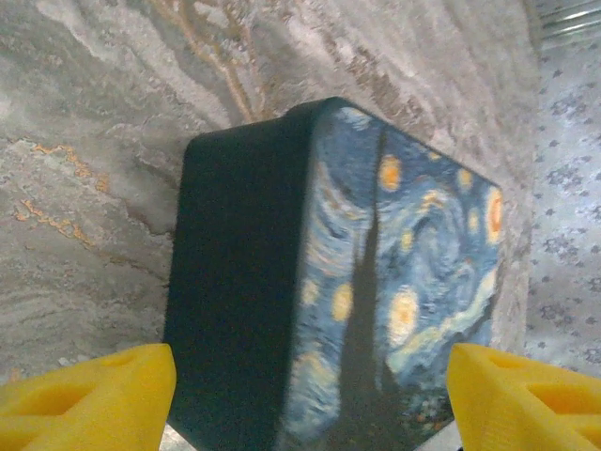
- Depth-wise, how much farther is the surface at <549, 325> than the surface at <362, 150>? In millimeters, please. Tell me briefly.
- It's 514 mm farther away.
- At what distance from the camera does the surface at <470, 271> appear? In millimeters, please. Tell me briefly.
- It's about 188 mm away.
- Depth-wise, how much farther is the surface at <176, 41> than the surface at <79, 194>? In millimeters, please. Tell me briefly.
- Close to 21 mm.
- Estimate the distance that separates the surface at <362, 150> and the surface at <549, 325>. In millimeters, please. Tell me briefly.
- ~683 mm
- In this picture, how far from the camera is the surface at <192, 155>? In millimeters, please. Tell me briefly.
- The depth is 147 mm.
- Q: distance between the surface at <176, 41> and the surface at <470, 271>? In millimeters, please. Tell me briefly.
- Approximately 172 mm.
